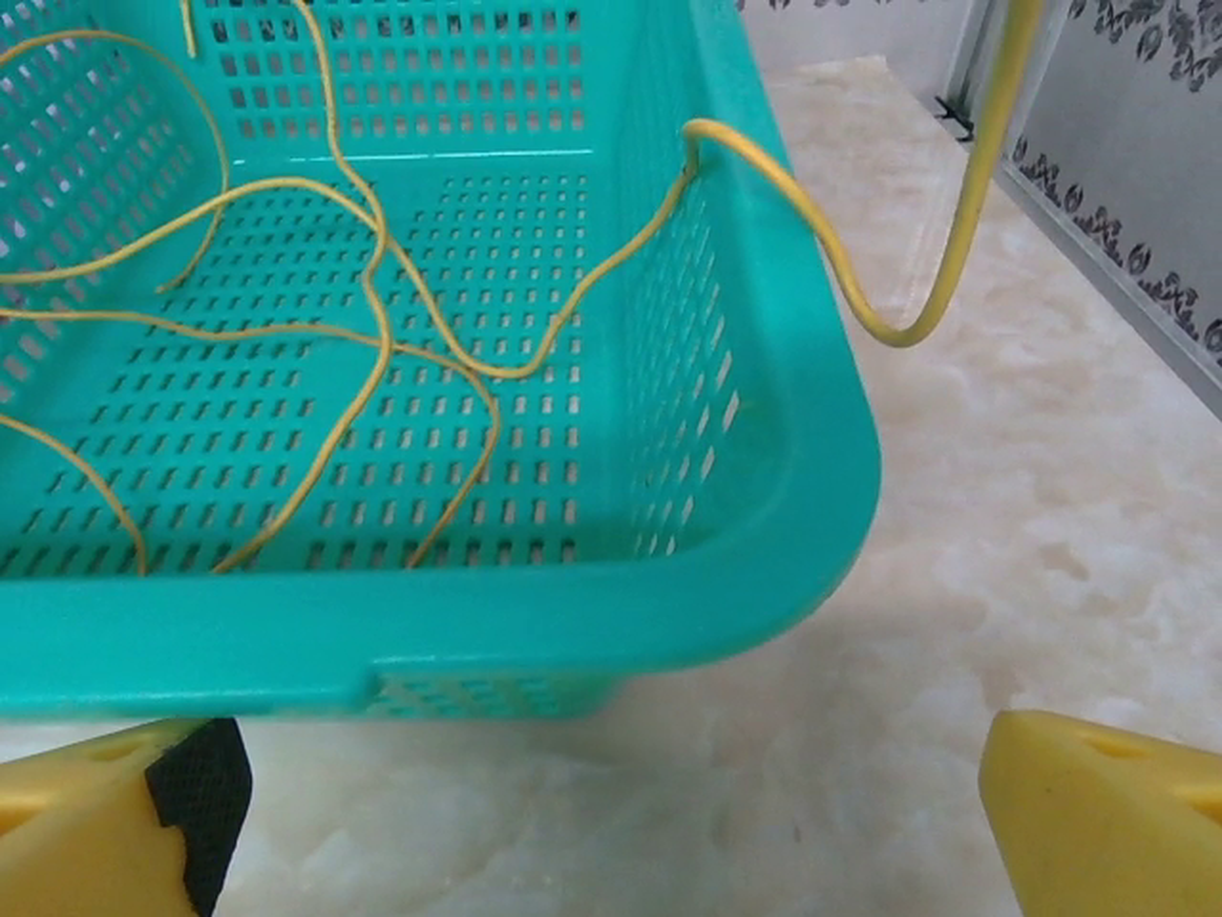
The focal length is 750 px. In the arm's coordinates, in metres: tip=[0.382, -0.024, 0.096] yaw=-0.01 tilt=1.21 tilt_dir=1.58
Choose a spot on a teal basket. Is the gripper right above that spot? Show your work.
Teal basket: pixel (676, 497)
Going straight down, the gripper lands at: (616, 750)
Offset right in the picture: about 0.012 m
Offset up in the picture: about 0.066 m
Picture right, in the arm's axes = (cos(yaw), sin(yaw)) = (cos(-0.01), sin(-0.01)) = (1.000, -0.010)
Picture up, in the arm's axes = (-sin(yaw), cos(yaw)) = (0.010, 1.000)
Move = offset right * picture right + offset up * picture up = 0.012 * (1.000, -0.010) + 0.066 * (0.010, 1.000) = (0.013, 0.066) m
Target = tip + move = (0.382, -0.024) + (0.013, 0.066) = (0.395, 0.042) m
Distance to move = sqrt(0.013^2 + 0.066^2) = 0.067 m
Lined up (within 0.02 m)? 0.067 >= 0.02, so no
